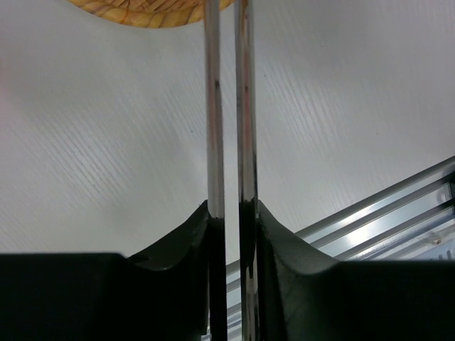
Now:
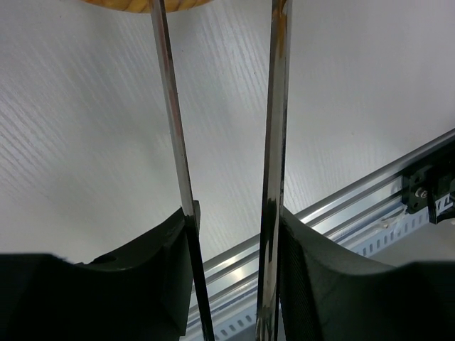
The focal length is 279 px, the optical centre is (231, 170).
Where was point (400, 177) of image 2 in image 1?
[447, 185]
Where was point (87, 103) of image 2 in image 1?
[124, 105]
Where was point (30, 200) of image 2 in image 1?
[81, 187]
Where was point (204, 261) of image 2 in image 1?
[227, 264]
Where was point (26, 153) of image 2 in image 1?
[79, 147]
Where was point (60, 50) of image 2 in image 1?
[105, 65]
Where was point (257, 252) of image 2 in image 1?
hidden
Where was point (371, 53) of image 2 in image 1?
[383, 51]
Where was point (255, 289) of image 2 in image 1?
hidden
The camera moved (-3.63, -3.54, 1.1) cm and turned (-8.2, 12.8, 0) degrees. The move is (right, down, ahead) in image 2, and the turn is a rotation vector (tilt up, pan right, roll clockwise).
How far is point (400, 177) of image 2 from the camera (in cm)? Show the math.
Match in image 1: (447, 185)
Lens distortion: small
With the camera's turn undone = (447, 185) rotated by (8.2, -12.8, 0) degrees = (361, 145)
Parallax in x = 361 − 400 = -39 px
Pixels from centre = 361 − 231 = 130 px
Depth = (focal length × move right − pixels from centre × move ahead) ÷ parallax = (279 × (-3.63) − 130 × 1.1) ÷ (-39) = (-1012.77 − 143) ÷ (-39) = -1155.77 ÷ (-39) = 29.6 cm
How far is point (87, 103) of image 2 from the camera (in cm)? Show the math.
Match in image 1: (124, 105)
Lens distortion: small
With the camera's turn undone = (124, 105) rotated by (8.2, -12.8, 0) degrees = (36, 50)
Parallax in y = 50 − 103 = -53 px
Pixels from centre = 50 − 170 = -120 px
Depth = (focal length × move down − pixels from centre × move ahead) ÷ parallax = (279 × (-3.54) − (-120) × 1.1) ÷ (-53) = (-987.66 − (-132)) ÷ (-53) = -855.66 ÷ (-53) = 16.1 cm
